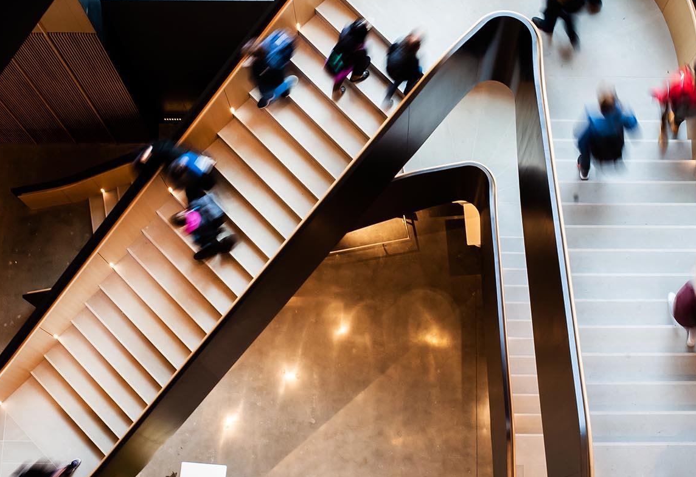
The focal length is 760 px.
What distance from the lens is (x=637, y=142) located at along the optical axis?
8703mm

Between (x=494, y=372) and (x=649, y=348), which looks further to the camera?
(x=494, y=372)

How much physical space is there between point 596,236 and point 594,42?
324 centimetres

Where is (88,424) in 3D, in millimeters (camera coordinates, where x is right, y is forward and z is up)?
(-3145, 9870, -2261)

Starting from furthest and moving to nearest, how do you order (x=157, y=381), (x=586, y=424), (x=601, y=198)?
(x=157, y=381) → (x=601, y=198) → (x=586, y=424)

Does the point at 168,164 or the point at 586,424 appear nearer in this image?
the point at 586,424

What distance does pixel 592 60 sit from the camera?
378 inches

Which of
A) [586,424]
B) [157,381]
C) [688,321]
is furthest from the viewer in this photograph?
[157,381]

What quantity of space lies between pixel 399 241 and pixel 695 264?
698cm

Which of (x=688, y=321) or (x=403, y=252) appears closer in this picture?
(x=688, y=321)

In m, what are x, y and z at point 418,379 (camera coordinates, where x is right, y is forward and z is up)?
(1.25, 13.40, -2.46)

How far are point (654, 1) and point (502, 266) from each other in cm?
422

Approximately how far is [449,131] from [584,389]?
5942mm

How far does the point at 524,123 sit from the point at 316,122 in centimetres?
284

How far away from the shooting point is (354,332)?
13780 mm

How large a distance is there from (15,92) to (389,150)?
768 centimetres

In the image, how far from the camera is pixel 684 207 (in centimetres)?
798

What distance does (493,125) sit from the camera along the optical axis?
35.9 ft

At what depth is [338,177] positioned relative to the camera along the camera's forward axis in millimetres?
9009

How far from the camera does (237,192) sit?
386 inches

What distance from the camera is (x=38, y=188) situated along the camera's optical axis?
15.0 metres

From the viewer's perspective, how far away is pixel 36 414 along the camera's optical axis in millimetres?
9863

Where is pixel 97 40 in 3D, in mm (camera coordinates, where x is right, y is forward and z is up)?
(-3776, 11879, 3022)
